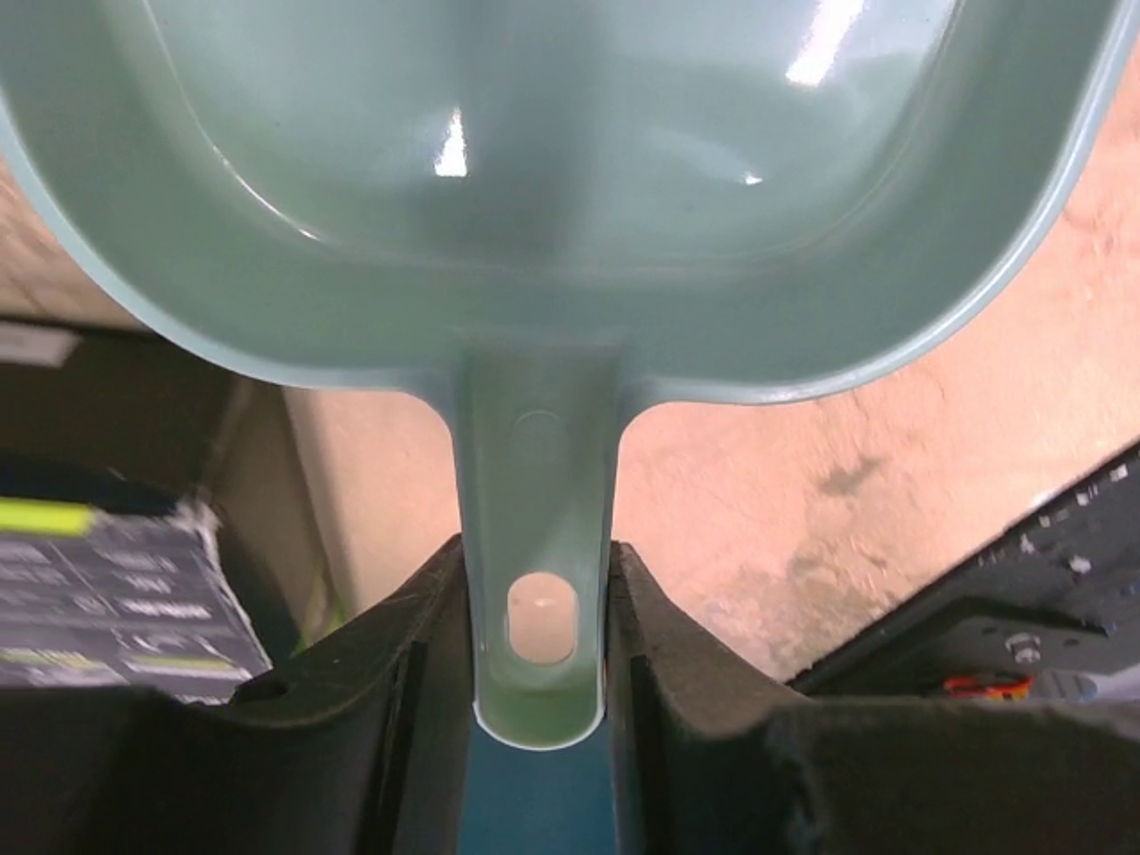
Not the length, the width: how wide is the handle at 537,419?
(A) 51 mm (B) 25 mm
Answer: B
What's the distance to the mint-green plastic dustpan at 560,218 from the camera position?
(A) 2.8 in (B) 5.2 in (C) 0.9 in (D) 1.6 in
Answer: B
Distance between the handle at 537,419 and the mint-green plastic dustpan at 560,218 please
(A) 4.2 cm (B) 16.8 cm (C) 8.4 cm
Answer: A
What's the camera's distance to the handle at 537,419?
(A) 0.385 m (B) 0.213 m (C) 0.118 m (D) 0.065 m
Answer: C
